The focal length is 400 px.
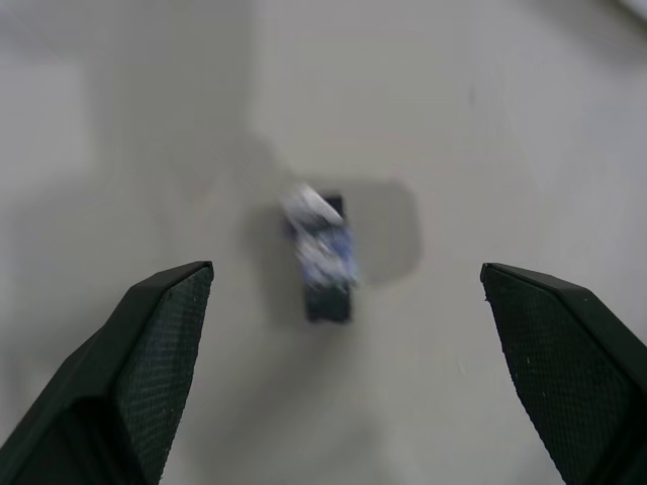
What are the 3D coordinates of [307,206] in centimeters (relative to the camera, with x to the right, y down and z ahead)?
(-0.5, -1.2, 12.7)

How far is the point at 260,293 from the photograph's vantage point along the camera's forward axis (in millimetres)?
132

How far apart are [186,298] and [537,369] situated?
74 millimetres

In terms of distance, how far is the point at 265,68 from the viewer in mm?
135

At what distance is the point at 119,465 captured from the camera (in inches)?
2.42

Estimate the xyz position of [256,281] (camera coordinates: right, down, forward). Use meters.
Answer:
(-0.022, 0.012, 0.132)

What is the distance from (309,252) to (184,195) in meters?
0.047

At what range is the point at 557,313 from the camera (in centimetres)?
7.3

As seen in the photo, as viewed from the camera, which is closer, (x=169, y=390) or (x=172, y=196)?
(x=169, y=390)

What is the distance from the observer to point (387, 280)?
13.4cm

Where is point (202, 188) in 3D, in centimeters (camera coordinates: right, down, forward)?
(-4.0, -1.9, 13.3)

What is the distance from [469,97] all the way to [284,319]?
99 millimetres

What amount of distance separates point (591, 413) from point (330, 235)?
8.1 cm

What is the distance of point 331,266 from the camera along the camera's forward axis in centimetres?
12.5

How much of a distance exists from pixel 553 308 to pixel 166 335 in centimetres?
7.2

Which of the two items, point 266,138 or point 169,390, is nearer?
point 169,390

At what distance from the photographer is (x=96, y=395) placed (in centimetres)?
5.6

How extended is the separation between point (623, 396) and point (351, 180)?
9.5cm

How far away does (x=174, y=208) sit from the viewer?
0.434 feet

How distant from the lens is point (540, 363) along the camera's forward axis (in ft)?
0.256

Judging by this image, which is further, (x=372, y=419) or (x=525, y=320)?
(x=372, y=419)
